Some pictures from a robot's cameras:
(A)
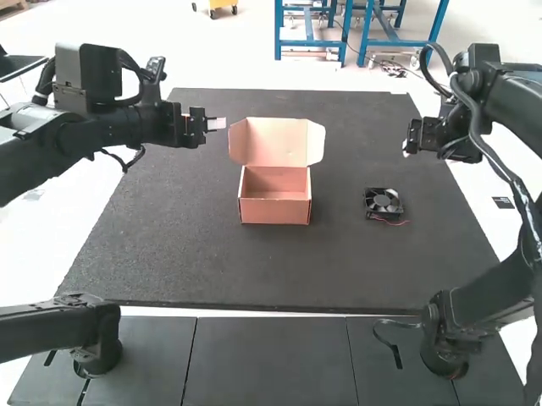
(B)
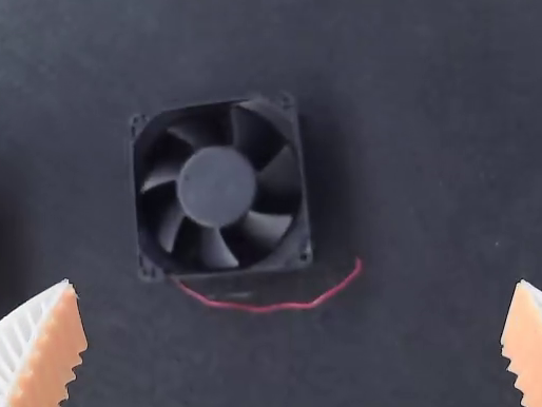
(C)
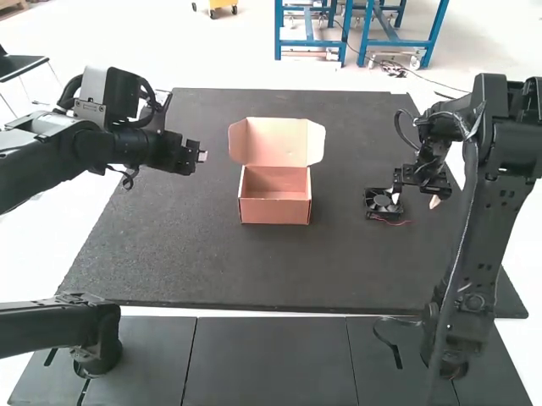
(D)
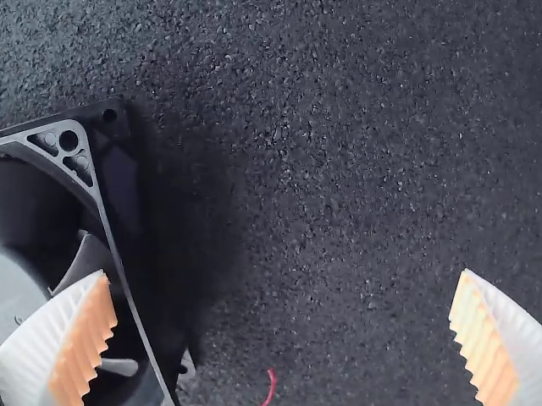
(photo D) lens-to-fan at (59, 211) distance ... 11 centimetres
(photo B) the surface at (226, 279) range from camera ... 33 centimetres
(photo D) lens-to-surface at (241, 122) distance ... 12 centimetres
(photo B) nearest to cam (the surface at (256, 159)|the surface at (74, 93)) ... the surface at (256, 159)
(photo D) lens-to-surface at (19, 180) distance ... 10 centimetres
